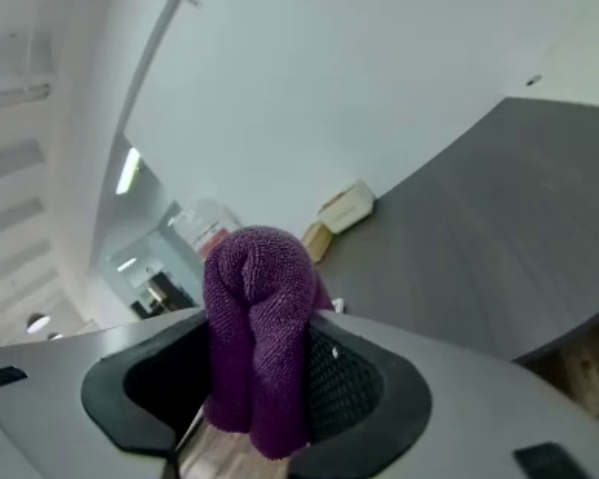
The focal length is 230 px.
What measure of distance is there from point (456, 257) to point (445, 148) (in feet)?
1.885

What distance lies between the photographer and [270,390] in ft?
0.310

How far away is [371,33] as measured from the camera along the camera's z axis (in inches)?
25.26

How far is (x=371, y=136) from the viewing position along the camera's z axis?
853 millimetres

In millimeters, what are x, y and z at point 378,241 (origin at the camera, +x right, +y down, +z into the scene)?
(239, 8, 717)

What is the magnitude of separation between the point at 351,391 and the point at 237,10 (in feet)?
3.963

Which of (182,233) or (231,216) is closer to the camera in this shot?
(182,233)

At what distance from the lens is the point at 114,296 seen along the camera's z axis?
3359mm

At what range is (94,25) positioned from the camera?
74.3cm

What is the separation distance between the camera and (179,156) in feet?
3.824

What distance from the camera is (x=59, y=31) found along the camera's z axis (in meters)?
0.795

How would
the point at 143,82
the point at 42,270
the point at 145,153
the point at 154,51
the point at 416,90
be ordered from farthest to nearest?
the point at 42,270
the point at 145,153
the point at 143,82
the point at 154,51
the point at 416,90

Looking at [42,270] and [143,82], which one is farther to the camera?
[42,270]

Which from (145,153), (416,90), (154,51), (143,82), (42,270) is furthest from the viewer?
(42,270)

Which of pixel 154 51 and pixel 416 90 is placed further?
pixel 154 51

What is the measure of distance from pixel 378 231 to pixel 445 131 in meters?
0.467

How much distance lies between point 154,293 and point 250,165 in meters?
1.927

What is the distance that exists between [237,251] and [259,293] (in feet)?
0.065

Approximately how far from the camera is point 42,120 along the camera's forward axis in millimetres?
1414

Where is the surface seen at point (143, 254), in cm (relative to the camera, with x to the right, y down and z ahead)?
(-281.5, 38.2, 370.7)

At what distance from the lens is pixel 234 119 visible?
960mm

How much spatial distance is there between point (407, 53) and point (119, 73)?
60.95 inches

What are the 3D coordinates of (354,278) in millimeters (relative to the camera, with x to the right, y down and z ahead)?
(152, 107, 655)
